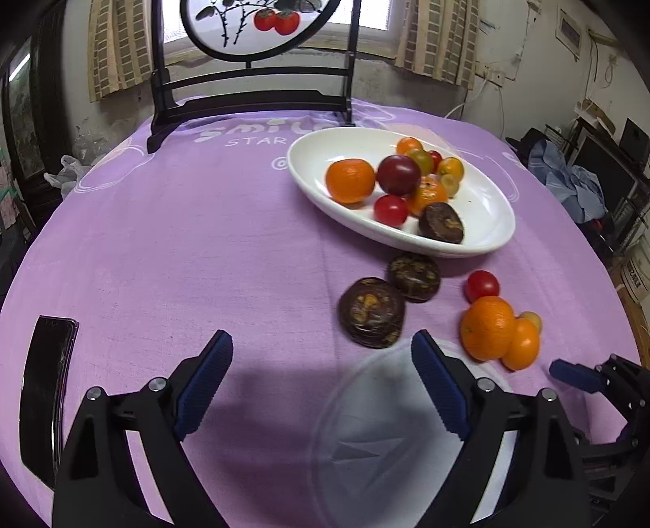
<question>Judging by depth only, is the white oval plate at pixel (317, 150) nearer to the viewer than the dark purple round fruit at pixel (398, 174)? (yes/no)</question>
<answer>no</answer>
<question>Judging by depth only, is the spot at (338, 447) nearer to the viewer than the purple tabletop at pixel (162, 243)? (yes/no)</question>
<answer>yes</answer>
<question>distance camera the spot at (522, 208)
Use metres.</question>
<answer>I'd say 0.278 metres.</answer>
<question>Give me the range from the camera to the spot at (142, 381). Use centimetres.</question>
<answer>12.0 centimetres, roughly.</answer>
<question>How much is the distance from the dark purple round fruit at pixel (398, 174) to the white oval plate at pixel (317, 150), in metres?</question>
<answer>It comes to 0.133 metres.</answer>
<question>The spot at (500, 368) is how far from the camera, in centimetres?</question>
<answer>The camera is 14.2 centimetres from the spot at (500, 368).</answer>
